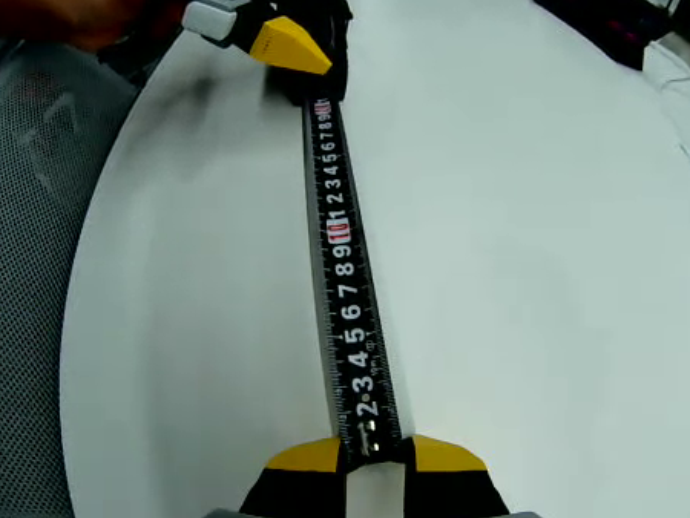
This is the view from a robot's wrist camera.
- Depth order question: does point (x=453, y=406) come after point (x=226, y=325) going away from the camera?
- nope
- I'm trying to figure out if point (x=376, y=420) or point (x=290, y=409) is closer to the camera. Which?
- point (x=376, y=420)
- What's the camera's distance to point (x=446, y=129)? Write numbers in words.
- eight inches
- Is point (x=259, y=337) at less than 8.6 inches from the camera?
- yep
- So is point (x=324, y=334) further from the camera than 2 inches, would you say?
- yep
